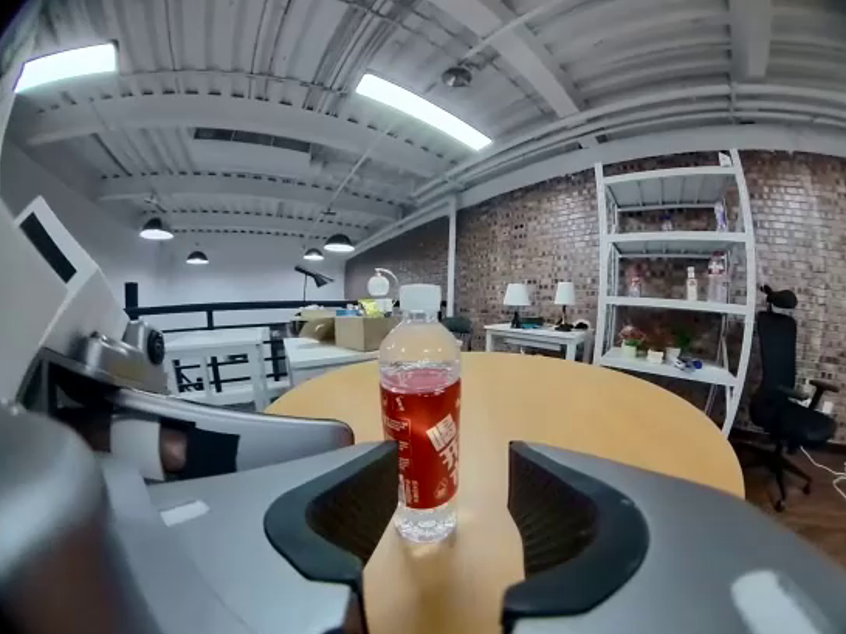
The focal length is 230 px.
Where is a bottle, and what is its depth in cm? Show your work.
Position in the image: (419, 355)
Opposite edges: (383, 413), (459, 413)
Size in pixels = 459 - 383 = 76 px
Real size: about 5.6 cm
Distance from the camera = focal length * real size / size in pixels = 230 * 5.6 / 76 = 16.9 cm
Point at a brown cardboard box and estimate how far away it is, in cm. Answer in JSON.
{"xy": [360, 334], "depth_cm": 89.3}
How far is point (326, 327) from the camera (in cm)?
105.5
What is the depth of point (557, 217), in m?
2.29
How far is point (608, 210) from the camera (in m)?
1.85
